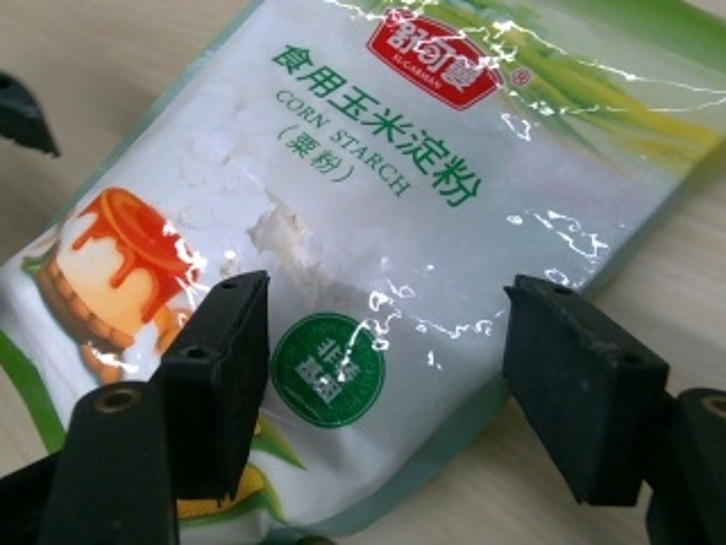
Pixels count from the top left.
- What's the z-distance of pixel (491, 160) from the camera, in cm?
- 12.7 cm
- How much larger is the depth of pixel (162, 66) than that of pixel (268, 253), in cm?
- 10.3 cm
- How far into the scene is pixel (273, 205), counting from the camera, in cm?
- 10.0 cm
- Does pixel (232, 151) appear deeper in the image than pixel (268, 44)?
- No
